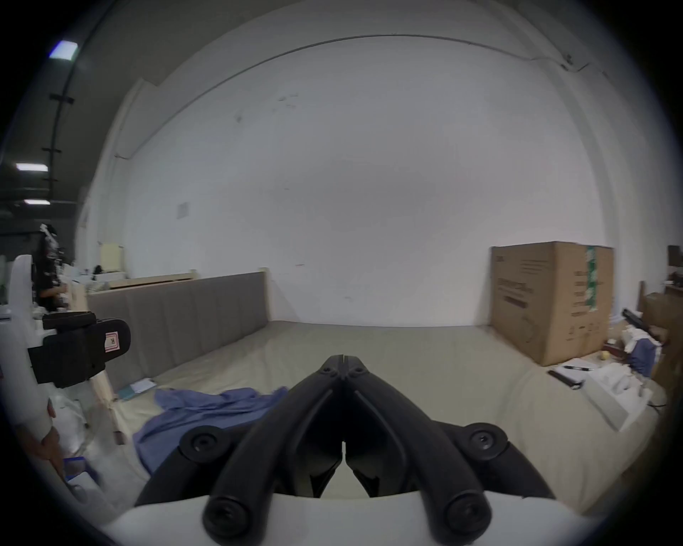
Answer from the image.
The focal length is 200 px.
The spot at pixel (482, 196) or the spot at pixel (221, 201): which one is nearer the camera?
Answer:
spot at pixel (482, 196)
State how much farther from the camera the spot at pixel (228, 182) is than the spot at pixel (494, 292). I need it in metres. Leave out the unit.
Answer:
0.43
Please compare the spot at pixel (280, 252) and the spot at pixel (412, 332) and say which is nearer to the camera.
Answer:
spot at pixel (412, 332)
